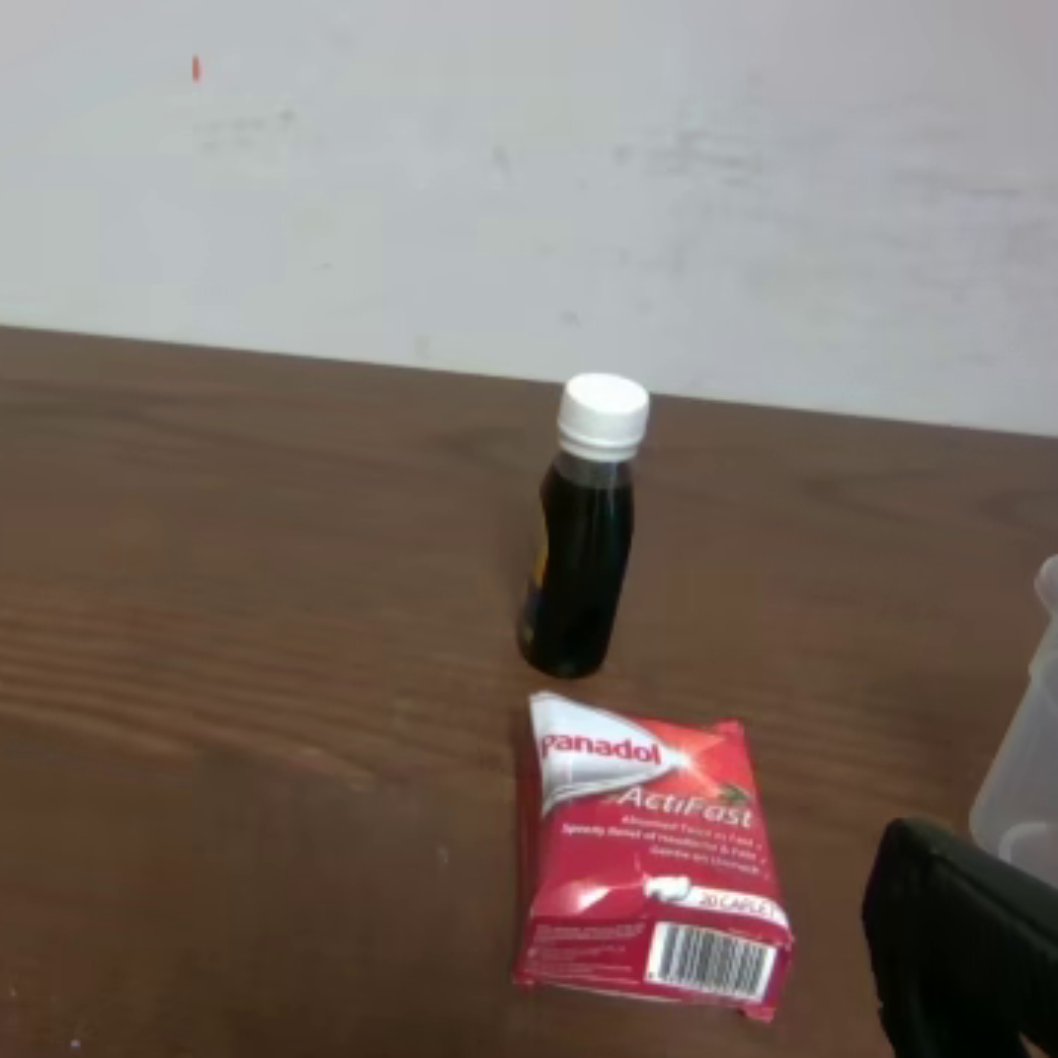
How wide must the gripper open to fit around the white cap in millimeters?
29 millimetres or so.
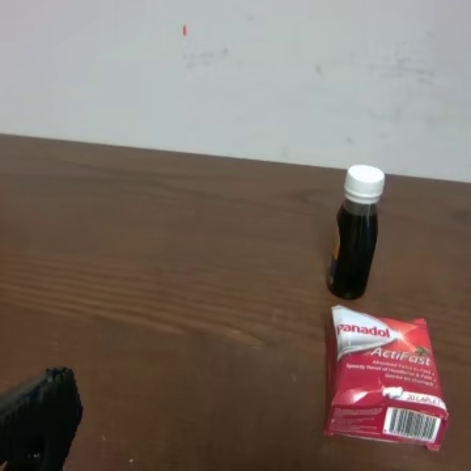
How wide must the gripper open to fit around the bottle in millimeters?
31 millimetres or so.
